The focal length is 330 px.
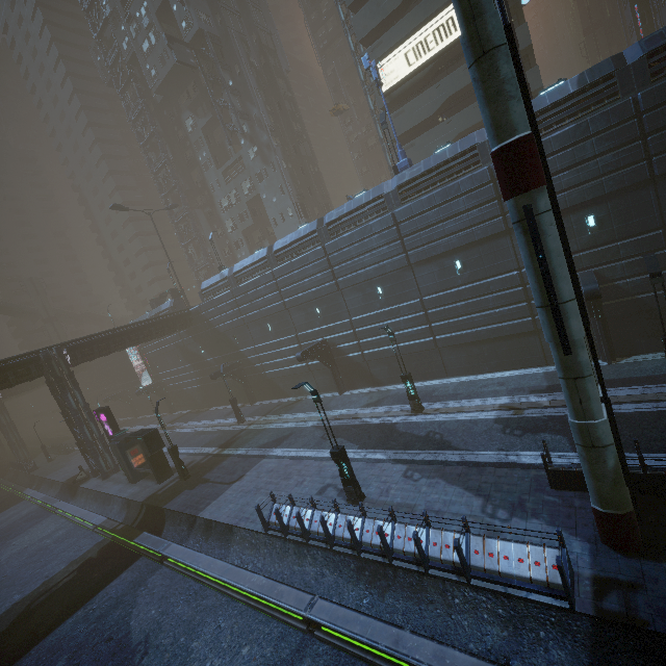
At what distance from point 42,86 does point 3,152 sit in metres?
20.9

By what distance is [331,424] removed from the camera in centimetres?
2284

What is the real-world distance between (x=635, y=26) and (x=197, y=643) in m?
61.7

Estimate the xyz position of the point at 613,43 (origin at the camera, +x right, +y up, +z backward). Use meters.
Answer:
(40.93, 42.29, -48.59)

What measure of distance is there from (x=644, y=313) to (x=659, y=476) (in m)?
11.0

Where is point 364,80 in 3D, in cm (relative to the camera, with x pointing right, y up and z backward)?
(332, 2643, -3488)

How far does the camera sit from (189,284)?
71.8m

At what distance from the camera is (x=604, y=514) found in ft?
27.0

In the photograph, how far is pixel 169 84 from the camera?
45375 mm

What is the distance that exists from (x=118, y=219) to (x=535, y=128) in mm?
77107

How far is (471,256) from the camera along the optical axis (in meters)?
20.1

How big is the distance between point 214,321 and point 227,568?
26.0 m

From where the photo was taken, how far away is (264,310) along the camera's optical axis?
101 feet

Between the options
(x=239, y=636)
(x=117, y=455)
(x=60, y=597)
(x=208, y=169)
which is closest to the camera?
(x=239, y=636)

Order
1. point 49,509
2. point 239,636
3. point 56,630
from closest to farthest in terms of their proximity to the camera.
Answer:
point 239,636 < point 56,630 < point 49,509

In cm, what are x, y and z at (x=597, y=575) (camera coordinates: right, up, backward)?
(638, -585, -802)

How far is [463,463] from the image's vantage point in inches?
544

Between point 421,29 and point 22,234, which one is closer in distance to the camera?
point 421,29

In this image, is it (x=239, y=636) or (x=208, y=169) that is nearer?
(x=239, y=636)

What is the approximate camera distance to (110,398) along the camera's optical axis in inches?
2023

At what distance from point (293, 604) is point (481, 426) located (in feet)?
35.4

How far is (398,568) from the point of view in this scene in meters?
10.3

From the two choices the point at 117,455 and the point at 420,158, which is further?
the point at 420,158
